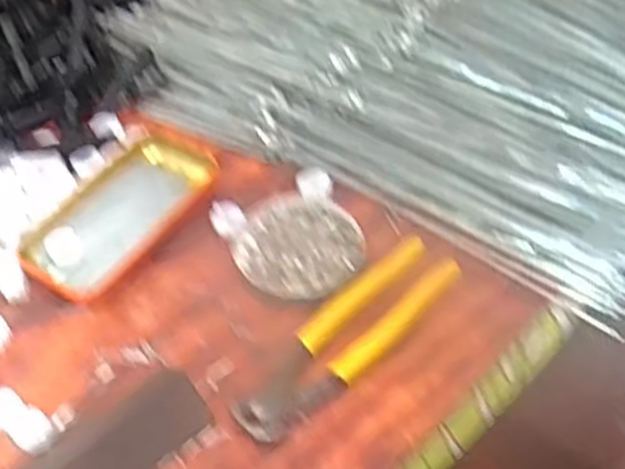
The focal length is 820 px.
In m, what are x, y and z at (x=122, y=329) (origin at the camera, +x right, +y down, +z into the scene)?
(-0.121, 0.060, 0.514)

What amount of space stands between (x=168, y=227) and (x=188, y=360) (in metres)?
0.10

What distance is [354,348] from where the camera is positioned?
0.49 metres

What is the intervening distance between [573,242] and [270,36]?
0.28 m

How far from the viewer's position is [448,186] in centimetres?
56.3

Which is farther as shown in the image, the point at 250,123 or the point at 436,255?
the point at 250,123

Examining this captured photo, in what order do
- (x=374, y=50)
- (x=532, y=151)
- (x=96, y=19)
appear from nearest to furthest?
(x=532, y=151)
(x=374, y=50)
(x=96, y=19)

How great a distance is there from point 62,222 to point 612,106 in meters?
0.38

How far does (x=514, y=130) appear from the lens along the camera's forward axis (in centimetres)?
57.6

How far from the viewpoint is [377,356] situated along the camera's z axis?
48.7cm

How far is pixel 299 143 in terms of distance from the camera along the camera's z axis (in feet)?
1.98

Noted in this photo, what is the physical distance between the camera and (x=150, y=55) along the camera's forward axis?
2.208 feet

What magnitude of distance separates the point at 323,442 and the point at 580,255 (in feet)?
0.66

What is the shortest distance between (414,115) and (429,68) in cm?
4.5

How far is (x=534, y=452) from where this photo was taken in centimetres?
124.1

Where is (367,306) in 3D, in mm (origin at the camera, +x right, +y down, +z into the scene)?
(32, 43, 504)

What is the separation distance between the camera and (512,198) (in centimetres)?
55.2

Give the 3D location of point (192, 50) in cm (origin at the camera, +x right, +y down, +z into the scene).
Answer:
(-9.9, -15.2, 66.6)

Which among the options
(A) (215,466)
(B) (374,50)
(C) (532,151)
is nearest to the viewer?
(A) (215,466)

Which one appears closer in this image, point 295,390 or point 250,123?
point 295,390

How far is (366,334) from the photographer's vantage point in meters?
0.49

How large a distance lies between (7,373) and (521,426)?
914 millimetres

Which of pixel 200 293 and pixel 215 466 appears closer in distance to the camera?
pixel 215 466
